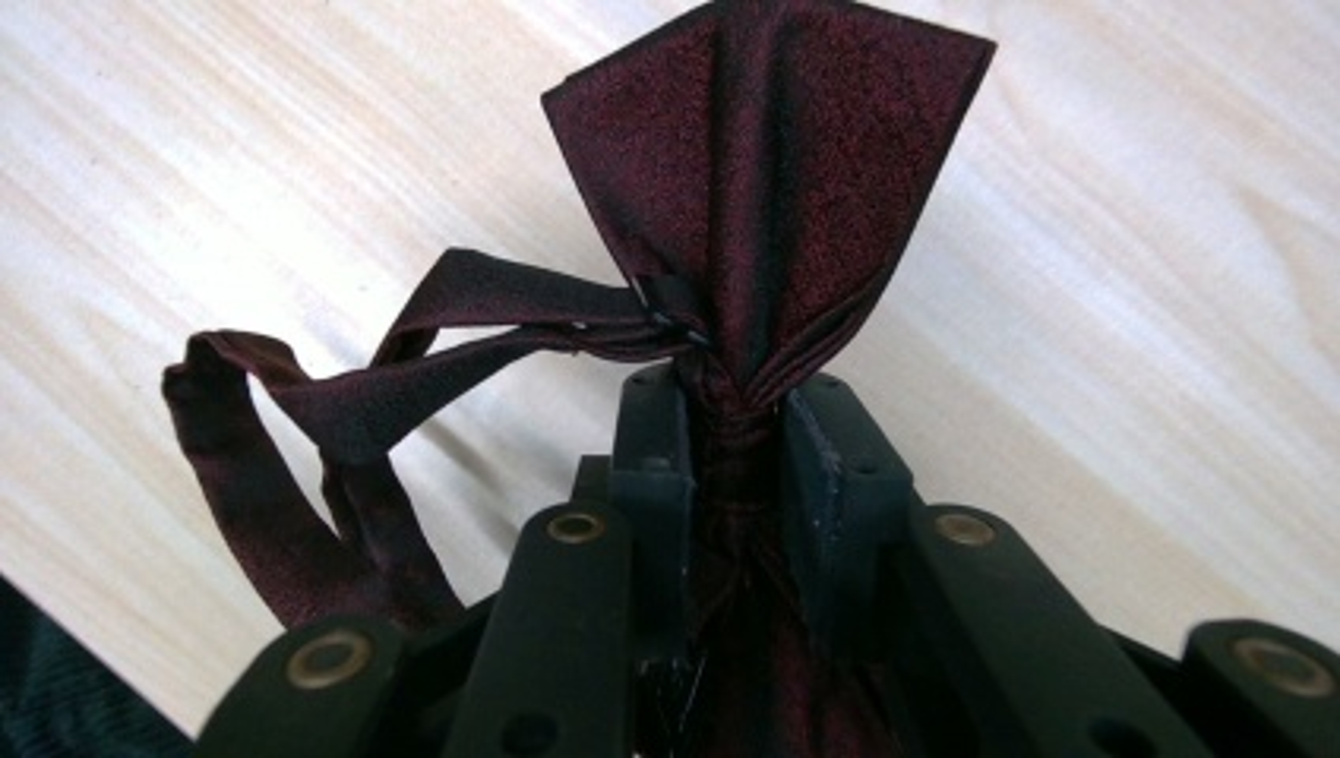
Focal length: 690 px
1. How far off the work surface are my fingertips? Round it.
0.05 m
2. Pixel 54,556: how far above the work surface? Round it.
0.00 m
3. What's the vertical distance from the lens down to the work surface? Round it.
0.16 m
